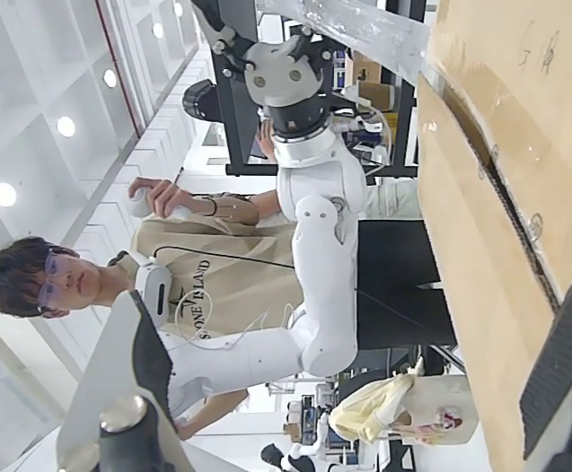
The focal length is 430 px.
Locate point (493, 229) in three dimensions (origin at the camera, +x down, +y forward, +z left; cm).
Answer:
(-0.1, 17.0, -8.5)

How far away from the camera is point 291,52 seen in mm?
433

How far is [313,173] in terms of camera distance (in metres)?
0.518

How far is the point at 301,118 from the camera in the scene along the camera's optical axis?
46.6 centimetres

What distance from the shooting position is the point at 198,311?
105.1 centimetres

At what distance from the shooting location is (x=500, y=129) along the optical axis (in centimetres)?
16.7

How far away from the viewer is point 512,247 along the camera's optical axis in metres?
0.152

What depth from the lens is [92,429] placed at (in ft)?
0.287

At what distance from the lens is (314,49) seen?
42.9cm

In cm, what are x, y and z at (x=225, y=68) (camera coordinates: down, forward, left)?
(-16.6, 46.1, 6.2)

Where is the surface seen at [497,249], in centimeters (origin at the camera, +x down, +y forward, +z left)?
(0.7, 16.5, -8.4)

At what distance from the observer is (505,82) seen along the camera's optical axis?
0.162 meters
